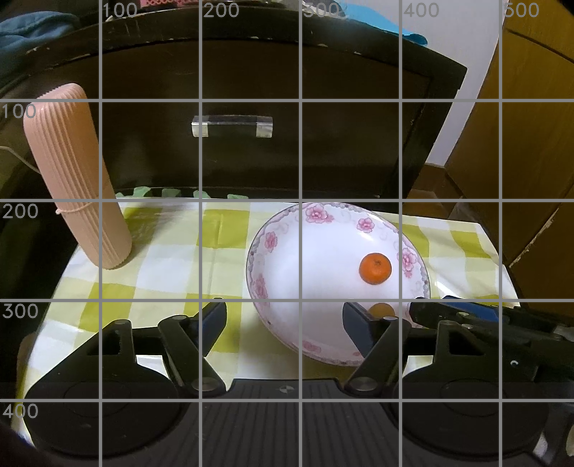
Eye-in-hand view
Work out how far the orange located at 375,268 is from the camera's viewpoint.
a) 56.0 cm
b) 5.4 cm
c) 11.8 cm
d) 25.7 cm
d

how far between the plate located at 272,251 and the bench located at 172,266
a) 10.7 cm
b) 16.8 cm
a

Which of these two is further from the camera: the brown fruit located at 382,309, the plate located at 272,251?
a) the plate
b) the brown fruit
a

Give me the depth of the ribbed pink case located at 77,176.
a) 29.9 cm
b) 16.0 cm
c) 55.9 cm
b

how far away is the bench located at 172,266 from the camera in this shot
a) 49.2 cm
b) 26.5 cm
b

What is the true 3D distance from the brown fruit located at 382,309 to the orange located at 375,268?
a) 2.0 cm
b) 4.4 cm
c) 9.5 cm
b

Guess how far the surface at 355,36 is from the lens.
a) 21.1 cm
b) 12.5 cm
a

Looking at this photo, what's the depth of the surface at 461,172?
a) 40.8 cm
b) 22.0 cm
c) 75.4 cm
c

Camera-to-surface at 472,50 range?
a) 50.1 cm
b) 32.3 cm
a

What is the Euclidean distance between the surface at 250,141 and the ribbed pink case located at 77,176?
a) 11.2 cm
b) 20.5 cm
b

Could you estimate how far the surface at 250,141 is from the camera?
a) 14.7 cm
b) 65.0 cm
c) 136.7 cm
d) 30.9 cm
d

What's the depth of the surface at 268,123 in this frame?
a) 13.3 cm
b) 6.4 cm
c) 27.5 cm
c

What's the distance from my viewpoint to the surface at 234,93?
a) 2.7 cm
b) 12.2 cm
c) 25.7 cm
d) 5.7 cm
c

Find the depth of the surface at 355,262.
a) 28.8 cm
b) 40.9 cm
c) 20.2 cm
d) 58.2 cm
a

